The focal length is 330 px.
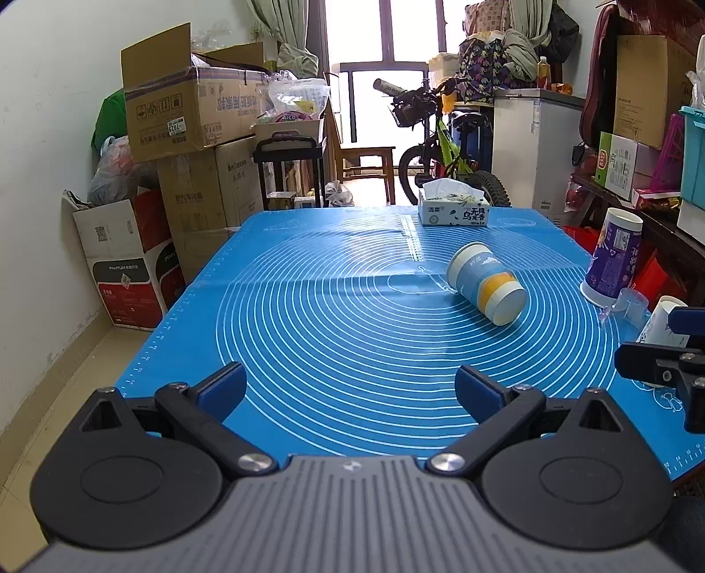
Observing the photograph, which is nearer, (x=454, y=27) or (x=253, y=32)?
(x=253, y=32)

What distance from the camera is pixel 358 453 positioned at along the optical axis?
0.22 metres

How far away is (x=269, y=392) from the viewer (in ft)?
0.92

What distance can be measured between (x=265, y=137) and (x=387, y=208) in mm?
450

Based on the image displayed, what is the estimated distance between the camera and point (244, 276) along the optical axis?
47.2 cm

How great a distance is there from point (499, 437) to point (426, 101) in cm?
168.1

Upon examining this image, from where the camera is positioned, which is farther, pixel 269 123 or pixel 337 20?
pixel 337 20

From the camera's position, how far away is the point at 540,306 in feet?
1.21

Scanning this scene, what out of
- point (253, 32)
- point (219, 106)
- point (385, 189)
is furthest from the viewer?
point (385, 189)

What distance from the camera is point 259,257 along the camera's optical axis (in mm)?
528

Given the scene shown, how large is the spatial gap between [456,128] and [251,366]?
108.3 centimetres

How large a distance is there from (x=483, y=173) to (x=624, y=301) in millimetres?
732

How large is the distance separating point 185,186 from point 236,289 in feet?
2.04

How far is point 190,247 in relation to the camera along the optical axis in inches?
38.29

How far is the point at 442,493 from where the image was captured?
1.95 inches

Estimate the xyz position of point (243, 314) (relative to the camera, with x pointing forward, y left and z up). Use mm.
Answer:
(389, 136, -33)

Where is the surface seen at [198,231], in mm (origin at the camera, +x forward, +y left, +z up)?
(935, 483, 176)

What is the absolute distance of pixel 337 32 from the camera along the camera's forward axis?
2.29 meters

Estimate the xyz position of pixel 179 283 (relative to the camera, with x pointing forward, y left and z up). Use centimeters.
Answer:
(107.1, 62.8, 1.4)

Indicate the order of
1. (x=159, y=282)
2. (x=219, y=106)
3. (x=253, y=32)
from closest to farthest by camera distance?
(x=219, y=106) < (x=159, y=282) < (x=253, y=32)

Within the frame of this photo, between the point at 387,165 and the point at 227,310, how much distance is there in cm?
178.6

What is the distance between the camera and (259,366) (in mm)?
308

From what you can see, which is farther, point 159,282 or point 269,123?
point 159,282
